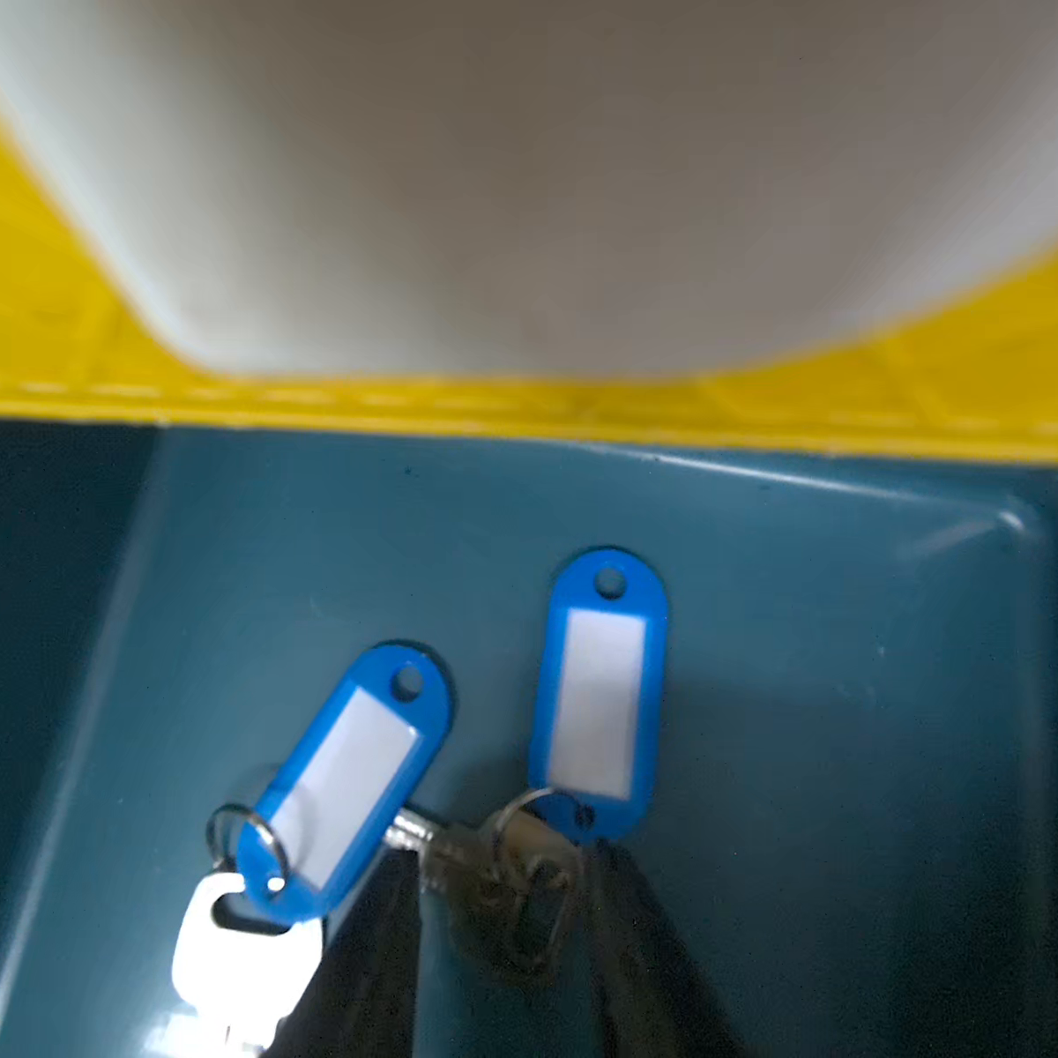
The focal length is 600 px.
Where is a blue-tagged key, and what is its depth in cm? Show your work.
Pixel: (604, 648)
Edge pixels: (538, 690), (660, 701)
Size in pixels = √((660 - 538)² + (701 - 690)²) = 122 px
Actual size ≈ 2.3 cm
Distance from the camera = focal length · actual size / size in pixels = 600 · 2.3 / 122 = 11.3 cm
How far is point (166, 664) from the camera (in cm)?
12.3
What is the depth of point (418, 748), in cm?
11.3
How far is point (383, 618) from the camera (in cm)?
12.2
